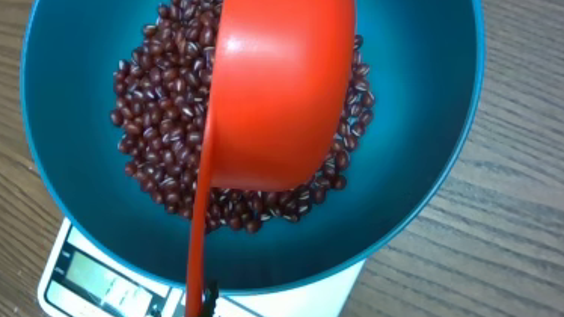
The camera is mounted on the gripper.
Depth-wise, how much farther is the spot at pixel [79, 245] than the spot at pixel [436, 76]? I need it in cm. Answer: Estimated 6.6 cm.
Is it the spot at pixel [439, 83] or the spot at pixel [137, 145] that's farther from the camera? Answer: Looks like the spot at pixel [137, 145].
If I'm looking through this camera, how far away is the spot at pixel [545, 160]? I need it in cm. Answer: Roughly 25.8 cm from the viewpoint.
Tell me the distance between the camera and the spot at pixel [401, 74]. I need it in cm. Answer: Roughly 21.4 cm from the viewpoint.
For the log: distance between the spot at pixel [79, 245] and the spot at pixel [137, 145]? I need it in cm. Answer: approx 7.6 cm
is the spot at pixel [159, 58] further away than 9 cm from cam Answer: Yep
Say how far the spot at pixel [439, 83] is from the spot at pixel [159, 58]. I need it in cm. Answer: It comes to 12.2 cm.
